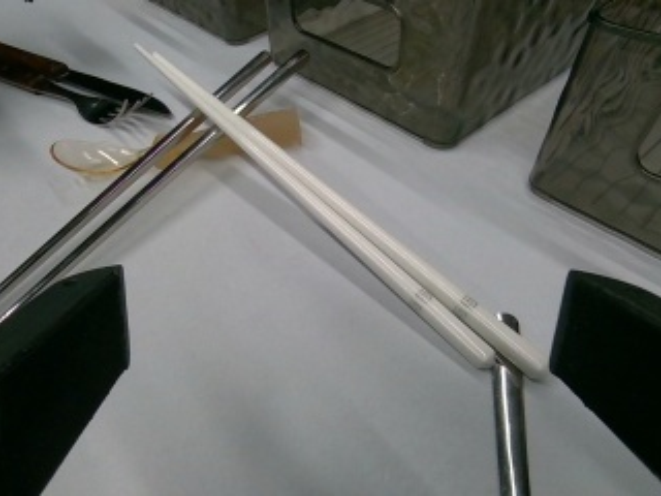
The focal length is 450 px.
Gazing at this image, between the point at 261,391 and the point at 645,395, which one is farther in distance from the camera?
the point at 261,391

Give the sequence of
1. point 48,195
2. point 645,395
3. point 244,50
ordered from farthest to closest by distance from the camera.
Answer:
1. point 244,50
2. point 48,195
3. point 645,395

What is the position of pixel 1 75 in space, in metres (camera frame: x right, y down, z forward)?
(-0.232, -0.122, 0.295)

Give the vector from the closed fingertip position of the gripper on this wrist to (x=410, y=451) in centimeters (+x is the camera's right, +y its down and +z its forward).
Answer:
(2.5, 5.4, 2.7)

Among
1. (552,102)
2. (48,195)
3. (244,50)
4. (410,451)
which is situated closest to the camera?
(410,451)

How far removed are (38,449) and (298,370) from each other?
104 mm

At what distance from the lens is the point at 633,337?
77 millimetres

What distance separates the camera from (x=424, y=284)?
17.6 centimetres

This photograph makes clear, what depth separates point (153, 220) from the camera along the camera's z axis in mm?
207

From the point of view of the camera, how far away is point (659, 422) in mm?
73

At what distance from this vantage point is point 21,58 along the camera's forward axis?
303mm

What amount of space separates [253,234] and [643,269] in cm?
15.8

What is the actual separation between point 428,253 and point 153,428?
124 mm

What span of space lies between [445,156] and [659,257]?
99 mm

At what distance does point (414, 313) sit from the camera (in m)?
0.173

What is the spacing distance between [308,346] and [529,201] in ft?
0.402

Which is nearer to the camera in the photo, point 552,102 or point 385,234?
point 385,234

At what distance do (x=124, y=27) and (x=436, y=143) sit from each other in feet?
0.930

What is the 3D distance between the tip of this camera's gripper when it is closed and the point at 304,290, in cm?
6.9

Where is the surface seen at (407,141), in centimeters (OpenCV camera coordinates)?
(4.0, -5.6, 24.2)

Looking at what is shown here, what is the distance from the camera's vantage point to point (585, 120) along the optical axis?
182 millimetres

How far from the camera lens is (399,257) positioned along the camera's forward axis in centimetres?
18.5

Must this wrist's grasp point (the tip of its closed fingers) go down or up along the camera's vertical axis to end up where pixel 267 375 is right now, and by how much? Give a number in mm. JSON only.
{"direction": "down", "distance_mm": 36}

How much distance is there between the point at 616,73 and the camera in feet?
0.544

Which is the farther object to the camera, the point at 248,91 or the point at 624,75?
the point at 248,91

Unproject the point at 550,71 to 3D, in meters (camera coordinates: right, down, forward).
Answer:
(0.127, -0.102, 0.270)

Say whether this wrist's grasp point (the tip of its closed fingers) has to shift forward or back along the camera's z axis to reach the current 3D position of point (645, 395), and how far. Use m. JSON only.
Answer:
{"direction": "back", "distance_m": 0.037}
